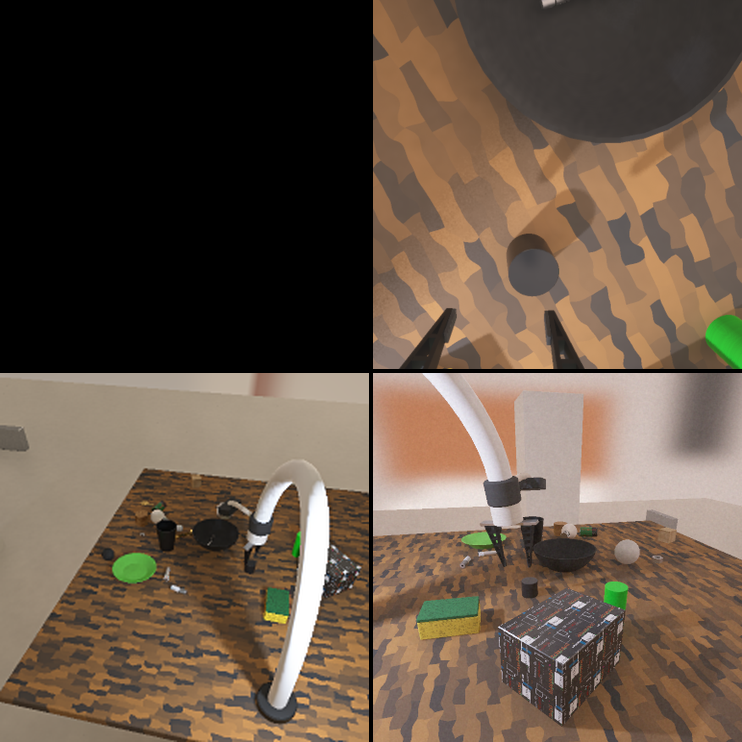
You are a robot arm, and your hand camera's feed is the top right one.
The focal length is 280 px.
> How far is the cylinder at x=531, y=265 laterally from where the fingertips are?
1.9 cm right
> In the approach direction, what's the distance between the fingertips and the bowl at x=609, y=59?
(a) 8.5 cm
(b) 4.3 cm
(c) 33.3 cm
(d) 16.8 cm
(a) 8.5 cm
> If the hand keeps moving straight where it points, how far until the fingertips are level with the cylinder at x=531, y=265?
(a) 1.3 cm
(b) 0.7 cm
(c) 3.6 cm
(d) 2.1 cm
(c) 3.6 cm
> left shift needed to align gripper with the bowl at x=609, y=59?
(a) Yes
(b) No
(b) No
